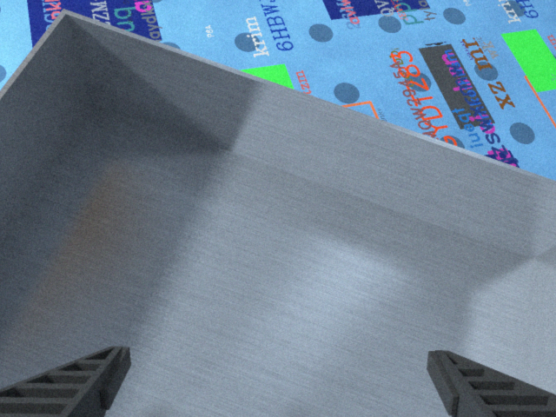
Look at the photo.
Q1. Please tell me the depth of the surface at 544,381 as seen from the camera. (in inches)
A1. 9.2 inches

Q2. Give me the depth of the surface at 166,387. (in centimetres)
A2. 22.9 centimetres

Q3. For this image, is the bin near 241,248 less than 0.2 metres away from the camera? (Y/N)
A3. N

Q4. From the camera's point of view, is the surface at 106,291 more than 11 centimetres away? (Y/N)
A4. Y

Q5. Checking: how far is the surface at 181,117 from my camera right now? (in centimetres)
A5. 27.6 centimetres

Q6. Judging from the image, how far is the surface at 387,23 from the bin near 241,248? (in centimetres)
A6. 20.3 centimetres

